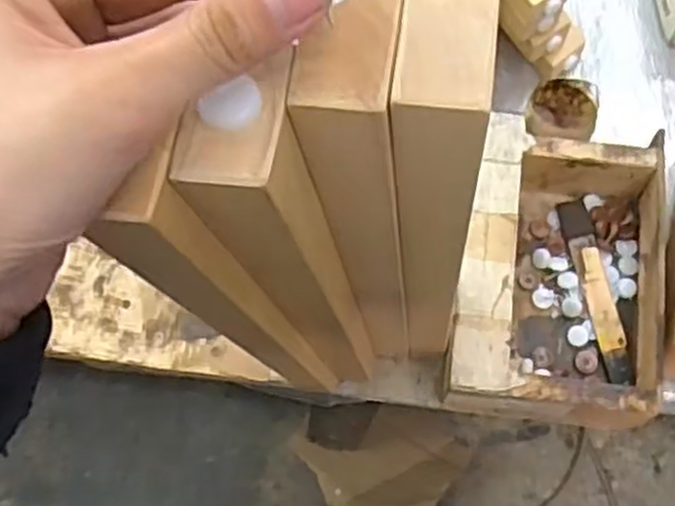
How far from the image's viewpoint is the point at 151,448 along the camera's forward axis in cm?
146.8

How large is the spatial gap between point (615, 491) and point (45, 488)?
40.37 inches

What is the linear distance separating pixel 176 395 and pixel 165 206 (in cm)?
134.6

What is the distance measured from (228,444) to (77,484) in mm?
291

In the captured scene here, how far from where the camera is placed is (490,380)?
0.568 meters

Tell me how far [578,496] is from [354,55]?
4.269 feet

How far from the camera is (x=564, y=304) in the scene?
25.53 inches

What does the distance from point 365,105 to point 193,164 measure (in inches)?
1.85

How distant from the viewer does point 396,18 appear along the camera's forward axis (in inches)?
8.49

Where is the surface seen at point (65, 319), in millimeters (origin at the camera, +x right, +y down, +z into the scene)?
(-226, 55, 669)

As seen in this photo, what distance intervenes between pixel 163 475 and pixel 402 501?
0.433 metres

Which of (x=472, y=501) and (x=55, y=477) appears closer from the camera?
(x=472, y=501)

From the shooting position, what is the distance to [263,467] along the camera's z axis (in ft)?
4.603

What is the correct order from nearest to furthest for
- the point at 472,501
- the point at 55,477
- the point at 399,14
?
the point at 399,14, the point at 472,501, the point at 55,477

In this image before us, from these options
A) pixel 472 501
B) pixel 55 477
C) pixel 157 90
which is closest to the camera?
pixel 157 90

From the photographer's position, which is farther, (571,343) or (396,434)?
(396,434)

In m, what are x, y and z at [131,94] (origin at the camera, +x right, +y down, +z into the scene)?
(-0.046, -0.036, 0.177)

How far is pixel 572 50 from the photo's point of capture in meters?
0.738

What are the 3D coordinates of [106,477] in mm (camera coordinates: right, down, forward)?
(-420, 409, 1465)

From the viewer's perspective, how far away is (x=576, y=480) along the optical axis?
135.5 centimetres

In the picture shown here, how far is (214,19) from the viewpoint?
0.601 ft

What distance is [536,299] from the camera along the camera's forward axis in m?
0.651

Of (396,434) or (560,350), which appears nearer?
(560,350)
